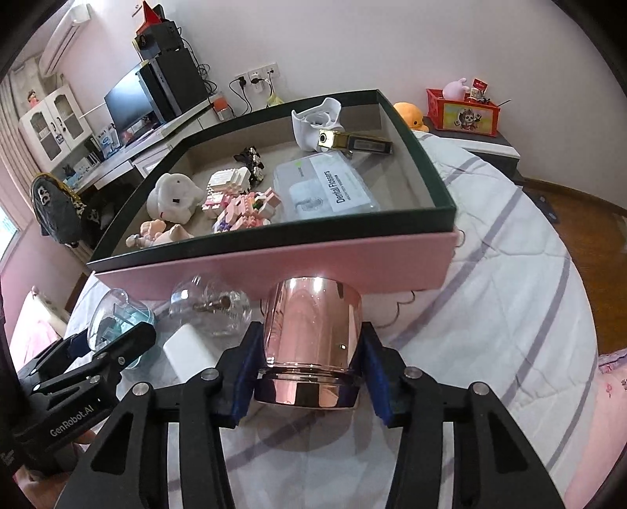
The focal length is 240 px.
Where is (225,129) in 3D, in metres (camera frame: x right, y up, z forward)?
(-0.112, 0.187, 0.274)

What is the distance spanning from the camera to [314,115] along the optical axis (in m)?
0.221

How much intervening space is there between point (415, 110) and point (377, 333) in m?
1.008

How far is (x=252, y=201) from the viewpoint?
5.97 inches

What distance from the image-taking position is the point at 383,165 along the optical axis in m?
0.206

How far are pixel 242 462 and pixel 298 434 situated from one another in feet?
0.120

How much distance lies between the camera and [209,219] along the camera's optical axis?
217 mm

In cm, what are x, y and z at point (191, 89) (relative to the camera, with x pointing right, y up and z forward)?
(-60.2, 91.7, 87.2)

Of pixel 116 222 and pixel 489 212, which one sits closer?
pixel 489 212

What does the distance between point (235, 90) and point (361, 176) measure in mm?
1302

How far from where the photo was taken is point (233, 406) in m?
0.064

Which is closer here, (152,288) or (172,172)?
(152,288)

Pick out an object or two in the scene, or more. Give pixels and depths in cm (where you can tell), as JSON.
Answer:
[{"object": "gold-capped tube", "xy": [353, 143], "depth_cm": 18.1}, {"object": "white charger block", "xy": [188, 352], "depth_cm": 10.2}, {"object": "clear bulb-shaped bottle", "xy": [212, 309]}, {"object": "box wall", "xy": [274, 270], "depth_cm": 12.4}, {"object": "floss container", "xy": [329, 188], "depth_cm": 14.8}, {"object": "shiny rose-gold cup", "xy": [314, 321], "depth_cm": 9.4}]

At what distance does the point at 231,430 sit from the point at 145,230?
17.0 centimetres

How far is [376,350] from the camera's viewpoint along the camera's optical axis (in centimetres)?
9.0

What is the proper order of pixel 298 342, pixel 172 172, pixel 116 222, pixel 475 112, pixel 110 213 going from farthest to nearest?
pixel 110 213, pixel 475 112, pixel 172 172, pixel 116 222, pixel 298 342

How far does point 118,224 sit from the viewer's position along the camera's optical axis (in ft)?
0.624

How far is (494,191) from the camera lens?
15.6cm
